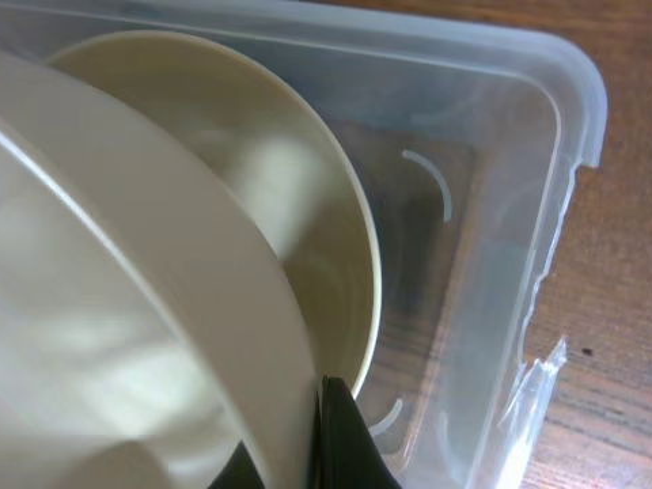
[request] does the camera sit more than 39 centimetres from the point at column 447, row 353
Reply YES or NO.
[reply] NO
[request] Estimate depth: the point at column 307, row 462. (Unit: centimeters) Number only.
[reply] 7.4
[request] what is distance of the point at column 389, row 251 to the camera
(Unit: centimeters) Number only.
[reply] 21.8
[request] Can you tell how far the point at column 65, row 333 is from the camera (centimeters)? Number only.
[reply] 12.8
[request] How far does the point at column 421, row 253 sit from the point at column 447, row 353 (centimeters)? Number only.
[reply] 5.0
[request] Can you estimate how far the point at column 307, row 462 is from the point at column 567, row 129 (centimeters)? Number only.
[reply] 10.1
